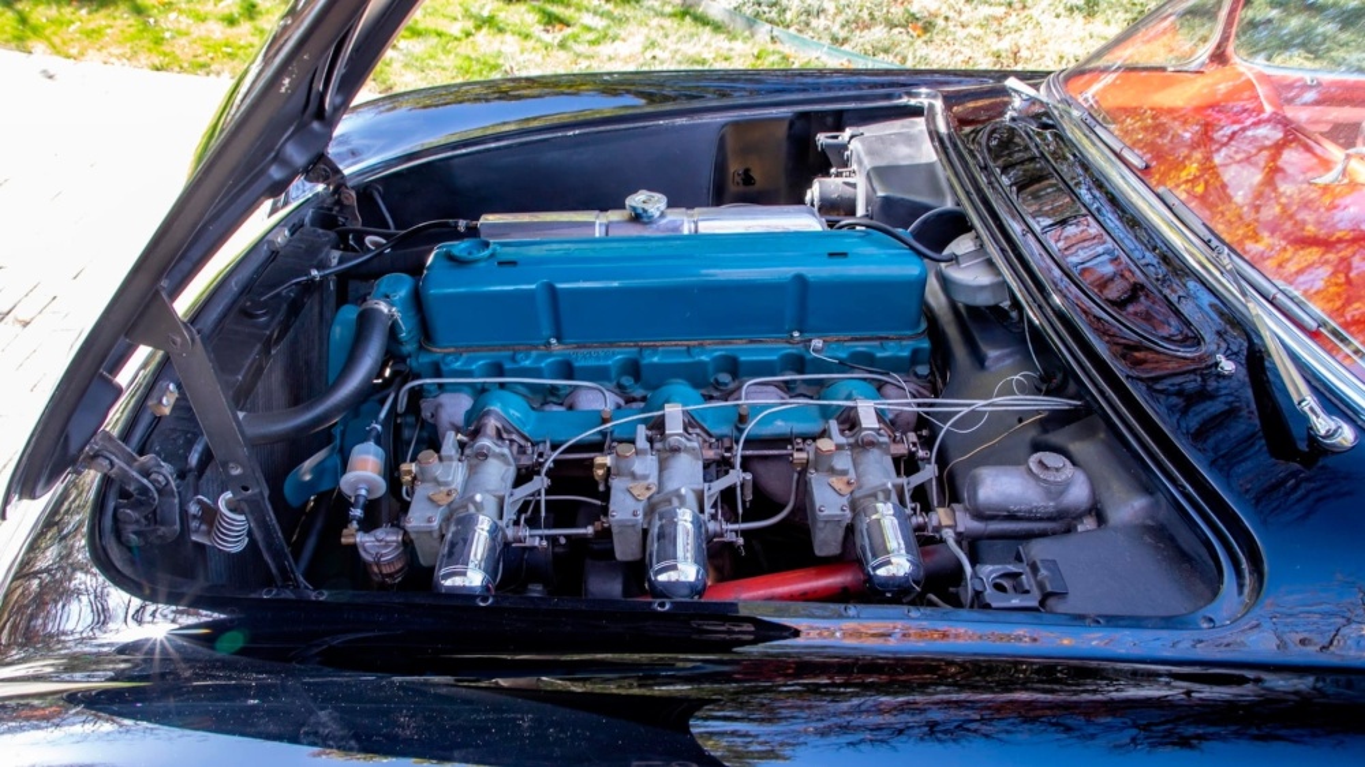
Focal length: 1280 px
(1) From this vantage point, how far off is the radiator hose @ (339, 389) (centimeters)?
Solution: 159.6
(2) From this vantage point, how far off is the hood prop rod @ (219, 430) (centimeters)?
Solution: 138.9
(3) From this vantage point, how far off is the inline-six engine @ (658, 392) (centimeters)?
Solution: 171.6
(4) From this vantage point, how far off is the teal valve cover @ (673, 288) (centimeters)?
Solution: 170.6
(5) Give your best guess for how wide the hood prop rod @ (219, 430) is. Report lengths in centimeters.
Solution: 4.2
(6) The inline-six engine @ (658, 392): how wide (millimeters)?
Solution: 538
